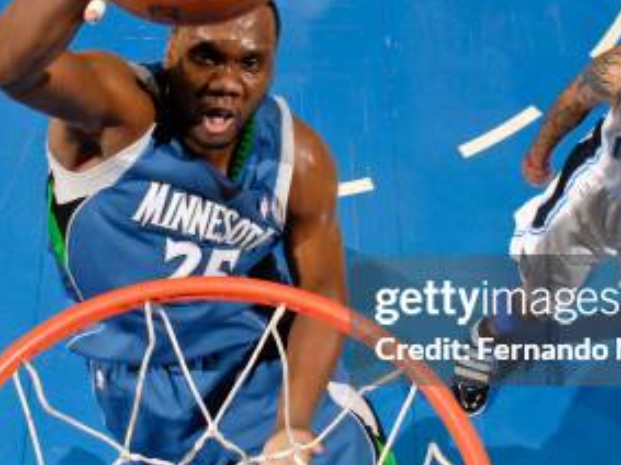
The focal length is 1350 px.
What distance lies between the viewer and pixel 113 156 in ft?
10.4

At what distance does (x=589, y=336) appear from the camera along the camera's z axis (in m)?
4.79

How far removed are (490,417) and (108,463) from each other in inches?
50.2

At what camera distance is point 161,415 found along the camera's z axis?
370 centimetres

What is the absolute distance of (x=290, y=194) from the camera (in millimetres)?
3444

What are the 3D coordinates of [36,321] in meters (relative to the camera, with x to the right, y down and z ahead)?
(-0.95, 0.31, 4.65)

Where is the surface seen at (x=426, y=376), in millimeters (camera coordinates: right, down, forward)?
(285, 353, 3358)

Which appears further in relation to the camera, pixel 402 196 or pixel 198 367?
pixel 402 196

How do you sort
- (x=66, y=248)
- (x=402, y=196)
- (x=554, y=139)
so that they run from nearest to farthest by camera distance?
1. (x=66, y=248)
2. (x=554, y=139)
3. (x=402, y=196)

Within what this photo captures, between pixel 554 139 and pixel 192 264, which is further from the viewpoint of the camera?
pixel 554 139

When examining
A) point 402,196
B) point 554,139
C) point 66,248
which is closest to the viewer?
point 66,248

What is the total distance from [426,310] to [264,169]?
1.58m

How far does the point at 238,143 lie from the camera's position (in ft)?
10.9

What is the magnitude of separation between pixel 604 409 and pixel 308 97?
1614 mm

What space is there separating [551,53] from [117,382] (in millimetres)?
2524

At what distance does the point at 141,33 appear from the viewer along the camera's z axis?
5344 millimetres

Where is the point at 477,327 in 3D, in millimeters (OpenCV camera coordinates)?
(564, 323, 4637)

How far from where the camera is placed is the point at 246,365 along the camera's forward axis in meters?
3.63

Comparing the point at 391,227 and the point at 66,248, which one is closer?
the point at 66,248

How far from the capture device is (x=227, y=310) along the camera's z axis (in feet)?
11.9

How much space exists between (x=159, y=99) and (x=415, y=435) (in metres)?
1.75

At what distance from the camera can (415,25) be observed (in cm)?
550

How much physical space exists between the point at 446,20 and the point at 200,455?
244 cm
